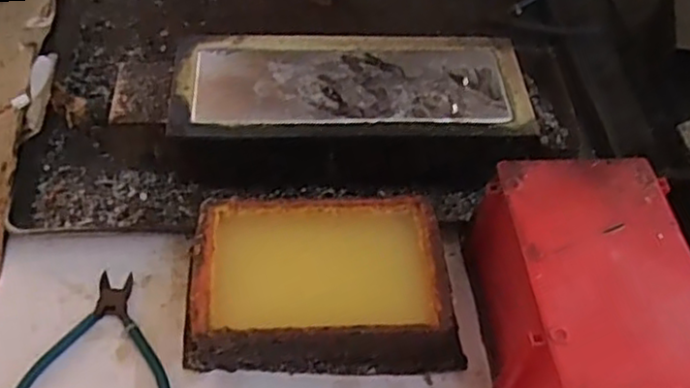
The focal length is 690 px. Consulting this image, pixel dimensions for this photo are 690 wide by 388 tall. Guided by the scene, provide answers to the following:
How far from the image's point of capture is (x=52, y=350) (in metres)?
0.565

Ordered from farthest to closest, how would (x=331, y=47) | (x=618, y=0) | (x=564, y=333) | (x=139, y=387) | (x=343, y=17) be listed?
(x=618, y=0), (x=343, y=17), (x=331, y=47), (x=139, y=387), (x=564, y=333)

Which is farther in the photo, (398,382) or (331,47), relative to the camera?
(331,47)

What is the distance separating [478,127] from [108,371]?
0.383 metres

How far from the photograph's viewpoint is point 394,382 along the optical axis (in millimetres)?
567

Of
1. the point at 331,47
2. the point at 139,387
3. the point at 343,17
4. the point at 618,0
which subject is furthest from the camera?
the point at 618,0

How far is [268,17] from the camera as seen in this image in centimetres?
85.0

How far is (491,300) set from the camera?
23.37 inches

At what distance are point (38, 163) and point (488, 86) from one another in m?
0.451

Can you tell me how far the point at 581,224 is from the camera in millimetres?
529

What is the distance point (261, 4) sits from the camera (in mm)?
871

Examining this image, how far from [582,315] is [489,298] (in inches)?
4.96

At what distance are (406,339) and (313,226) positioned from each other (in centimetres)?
13.3

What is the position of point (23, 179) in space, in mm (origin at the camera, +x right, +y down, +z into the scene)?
(-311, -14, 669)

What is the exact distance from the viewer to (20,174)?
2.204 ft

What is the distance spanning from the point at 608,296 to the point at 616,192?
0.105m

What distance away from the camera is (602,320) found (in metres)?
0.478

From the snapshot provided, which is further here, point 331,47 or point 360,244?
point 331,47

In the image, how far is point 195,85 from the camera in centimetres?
65.2

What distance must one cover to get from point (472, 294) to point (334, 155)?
178 mm

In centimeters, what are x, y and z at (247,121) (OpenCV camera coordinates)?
(-8.9, -6.6, 62.9)

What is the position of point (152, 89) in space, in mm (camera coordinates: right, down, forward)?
(-182, -99, 655)

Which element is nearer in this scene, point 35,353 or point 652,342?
point 652,342
